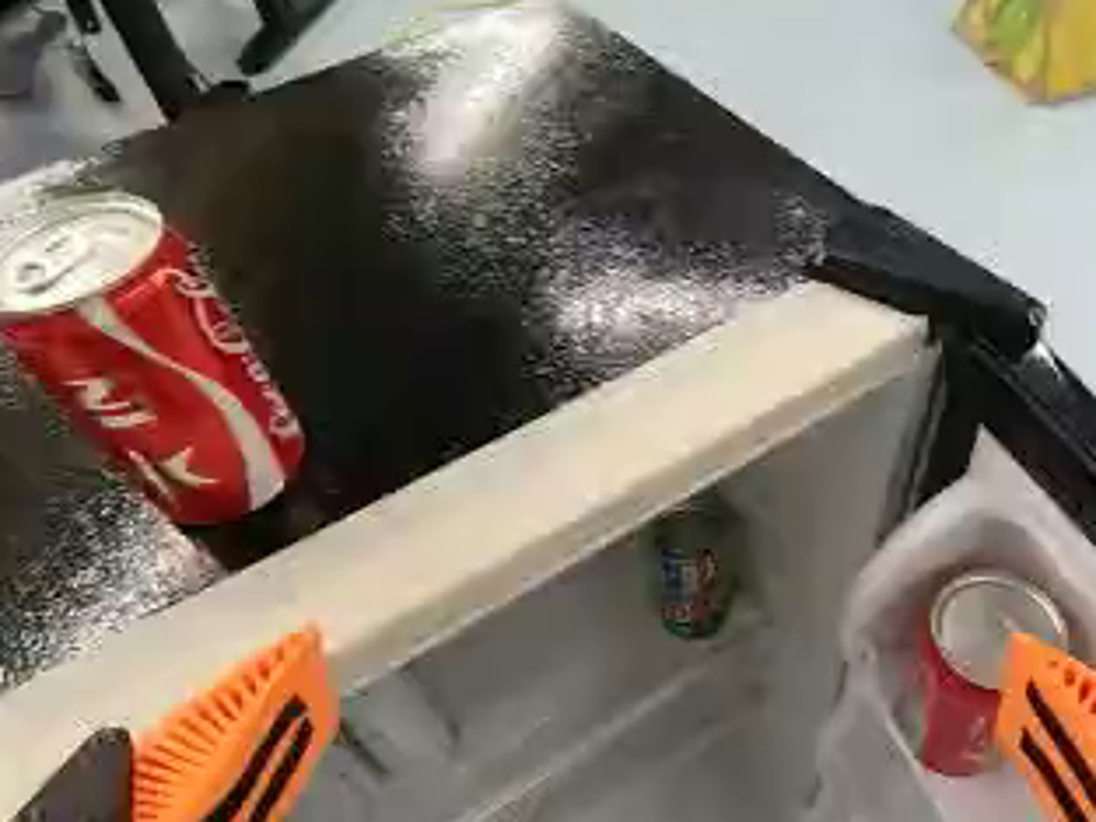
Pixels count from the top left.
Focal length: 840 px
<question>Can you tell me if the dark can @ x=698, y=540 is right or left of the red can @ x=99, y=299 in this shot?</question>
<answer>right</answer>
<question>For the red can @ x=99, y=299 to reach the dark can @ x=698, y=540, which depth direction relative to the camera is needed: farther or closer?</question>
<answer>farther</answer>
<question>Which direction in the image, down or up, should the red can @ x=99, y=299 be moved toward the dark can @ x=698, y=540?</question>
<answer>down</answer>
<question>Given a maximum jaw aperture of 40 mm, is the red can @ x=99, y=299 narrow enough to be grasped between the jaws? Reply YES or NO.</question>
<answer>NO</answer>
